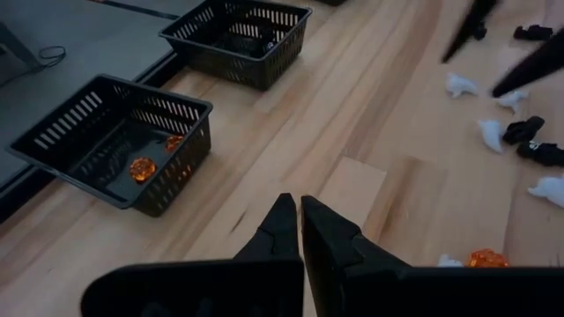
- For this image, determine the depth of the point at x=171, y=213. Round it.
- 25 centimetres
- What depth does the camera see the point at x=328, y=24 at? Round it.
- 41 centimetres
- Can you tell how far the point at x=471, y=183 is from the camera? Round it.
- 23 centimetres
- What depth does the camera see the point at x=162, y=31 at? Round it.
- 34 centimetres
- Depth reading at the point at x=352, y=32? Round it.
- 39 centimetres
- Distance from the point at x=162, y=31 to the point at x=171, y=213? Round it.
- 22 centimetres
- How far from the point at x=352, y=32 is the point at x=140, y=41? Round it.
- 217 centimetres
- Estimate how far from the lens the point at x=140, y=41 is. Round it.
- 209 centimetres
